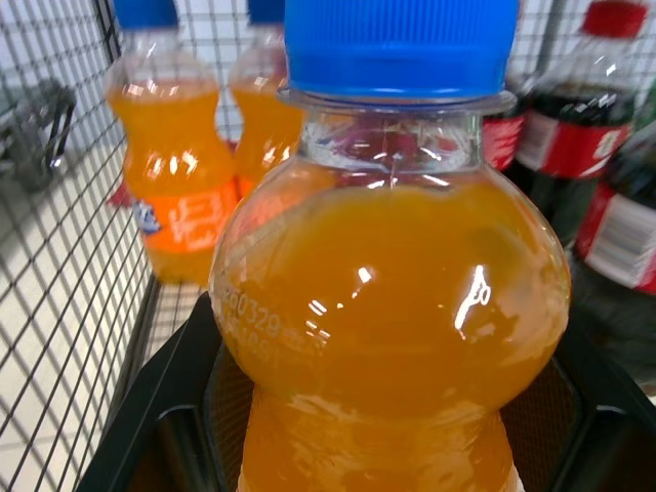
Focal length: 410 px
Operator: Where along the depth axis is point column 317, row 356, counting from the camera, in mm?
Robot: 57mm
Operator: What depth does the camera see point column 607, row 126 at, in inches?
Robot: 9.2in
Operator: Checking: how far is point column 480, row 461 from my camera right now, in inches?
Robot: 3.0in
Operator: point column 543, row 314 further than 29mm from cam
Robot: yes
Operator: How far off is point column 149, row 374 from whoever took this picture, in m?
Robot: 0.063m
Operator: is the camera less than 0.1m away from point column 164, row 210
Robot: no
